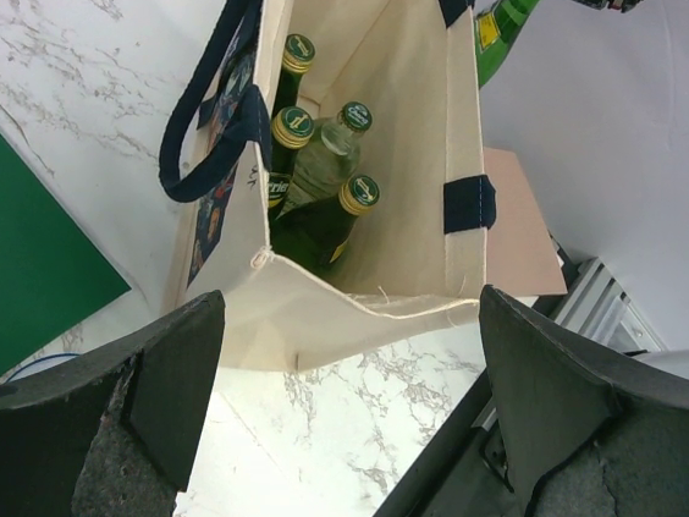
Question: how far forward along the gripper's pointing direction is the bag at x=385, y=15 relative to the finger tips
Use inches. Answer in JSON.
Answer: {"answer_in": 15}

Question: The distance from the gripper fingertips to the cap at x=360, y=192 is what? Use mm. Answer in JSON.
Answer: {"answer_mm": 201}

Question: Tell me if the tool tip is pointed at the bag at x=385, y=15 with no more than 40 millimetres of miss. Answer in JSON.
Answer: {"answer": false}

